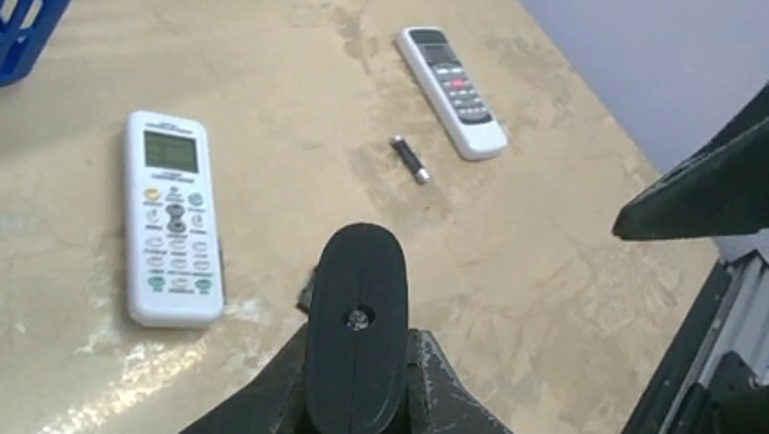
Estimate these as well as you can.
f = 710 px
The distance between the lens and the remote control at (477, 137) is 60 centimetres.
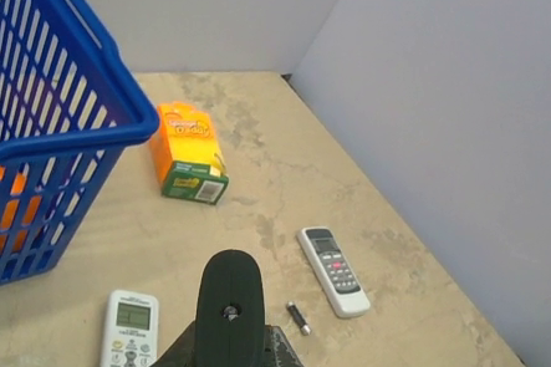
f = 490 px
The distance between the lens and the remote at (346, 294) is 61 centimetres.
